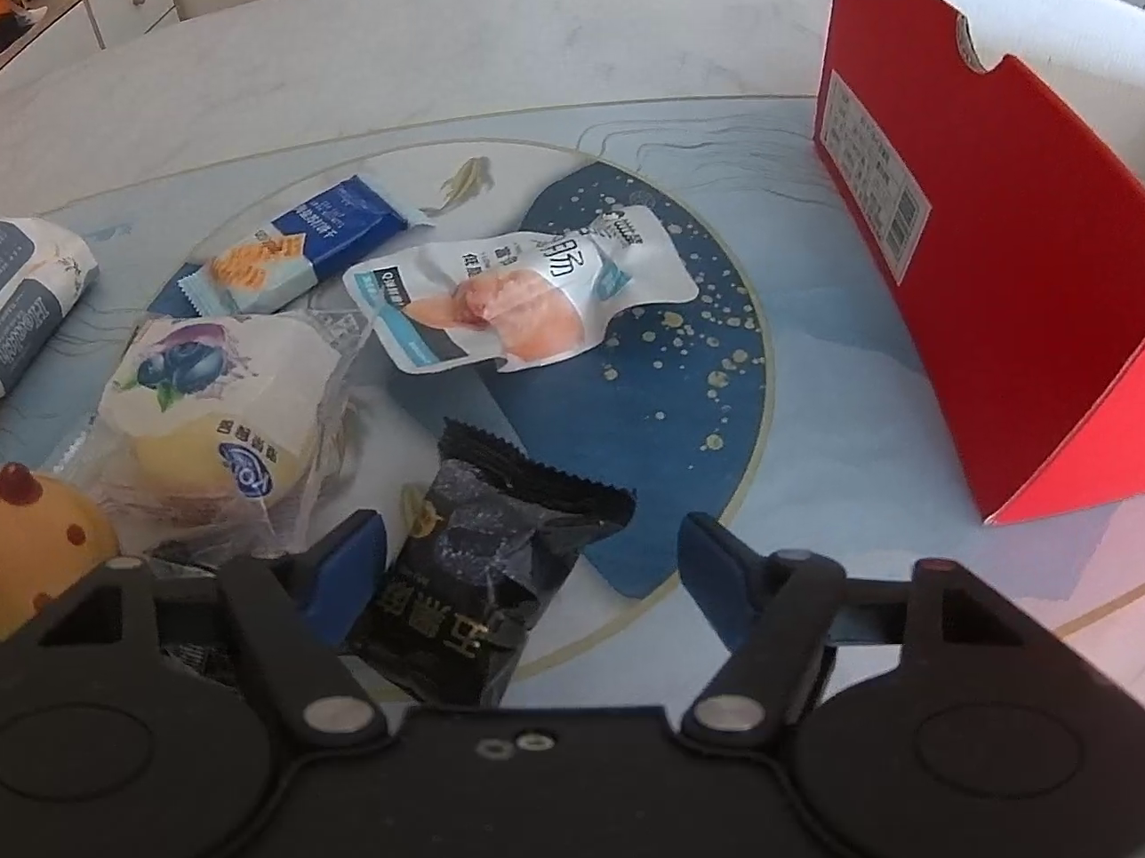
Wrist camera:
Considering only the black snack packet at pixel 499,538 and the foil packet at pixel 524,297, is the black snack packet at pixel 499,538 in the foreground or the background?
the foreground
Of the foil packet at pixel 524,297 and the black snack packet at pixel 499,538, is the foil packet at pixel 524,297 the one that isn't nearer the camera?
yes
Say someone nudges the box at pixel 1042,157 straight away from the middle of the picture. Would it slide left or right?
right
